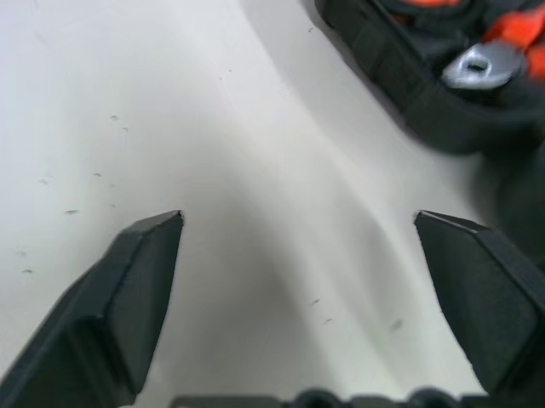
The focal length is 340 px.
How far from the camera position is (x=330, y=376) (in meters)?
0.104

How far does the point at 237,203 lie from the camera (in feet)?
0.409

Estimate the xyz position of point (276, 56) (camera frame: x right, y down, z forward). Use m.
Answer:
(0.003, -0.072, 0.163)

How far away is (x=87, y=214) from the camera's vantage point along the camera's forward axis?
0.377ft

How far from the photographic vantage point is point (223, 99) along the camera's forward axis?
0.146m

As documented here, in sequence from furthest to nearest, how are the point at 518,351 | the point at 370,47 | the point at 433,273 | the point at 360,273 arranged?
the point at 370,47, the point at 360,273, the point at 433,273, the point at 518,351

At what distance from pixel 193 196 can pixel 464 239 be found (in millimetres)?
87

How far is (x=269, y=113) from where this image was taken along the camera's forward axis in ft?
0.482

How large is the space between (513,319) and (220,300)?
75 millimetres

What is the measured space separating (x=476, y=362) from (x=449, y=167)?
9.6 centimetres

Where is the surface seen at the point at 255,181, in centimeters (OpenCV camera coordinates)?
(-0.6, -0.9, 13.0)

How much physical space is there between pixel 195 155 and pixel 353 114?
2.93 inches

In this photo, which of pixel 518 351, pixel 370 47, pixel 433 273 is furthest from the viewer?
pixel 370 47

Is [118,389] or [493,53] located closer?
[118,389]

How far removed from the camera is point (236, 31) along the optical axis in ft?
0.546

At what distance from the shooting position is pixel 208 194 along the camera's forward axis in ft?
0.408

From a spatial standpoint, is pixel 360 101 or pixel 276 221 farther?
pixel 360 101

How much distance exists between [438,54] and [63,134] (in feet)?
0.510

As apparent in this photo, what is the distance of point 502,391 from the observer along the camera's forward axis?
0.214 feet

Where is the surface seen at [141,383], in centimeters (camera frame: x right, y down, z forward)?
(-2.7, 3.8, 7.0)

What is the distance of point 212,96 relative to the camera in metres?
0.146

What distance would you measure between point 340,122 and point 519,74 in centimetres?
7.9

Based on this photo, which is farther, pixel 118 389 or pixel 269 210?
pixel 269 210
